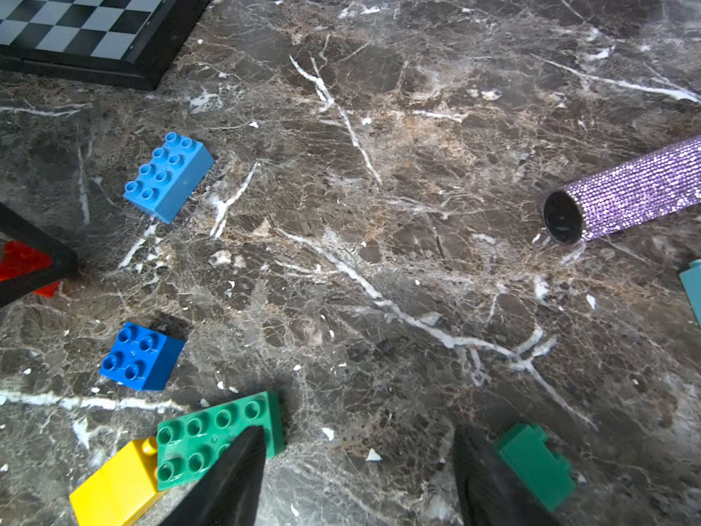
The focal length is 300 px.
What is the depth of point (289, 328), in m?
0.20
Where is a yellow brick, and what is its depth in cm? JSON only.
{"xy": [117, 494], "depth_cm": 16.0}
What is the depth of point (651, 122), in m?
0.23
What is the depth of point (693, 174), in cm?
17.5
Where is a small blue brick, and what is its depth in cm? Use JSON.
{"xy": [161, 189], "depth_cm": 22.4}
